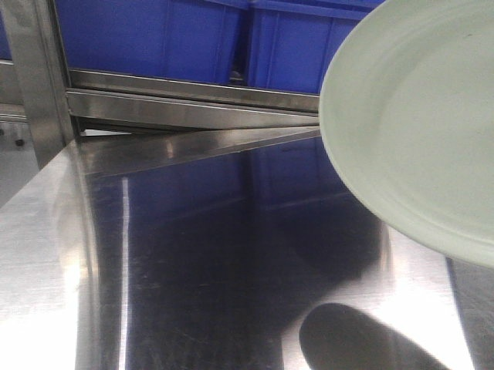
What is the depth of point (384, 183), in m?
0.25
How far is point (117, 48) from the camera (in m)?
0.70
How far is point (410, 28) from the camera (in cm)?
29.4
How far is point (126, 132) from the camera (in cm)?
70.8
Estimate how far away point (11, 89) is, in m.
0.64
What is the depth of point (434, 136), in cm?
24.9
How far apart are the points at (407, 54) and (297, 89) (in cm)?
43.9
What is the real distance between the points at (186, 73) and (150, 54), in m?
0.07
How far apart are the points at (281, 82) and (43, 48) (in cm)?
39.6
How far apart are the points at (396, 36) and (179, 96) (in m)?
0.45
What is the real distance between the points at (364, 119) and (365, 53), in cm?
5.7
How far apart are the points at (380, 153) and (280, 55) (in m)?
0.49
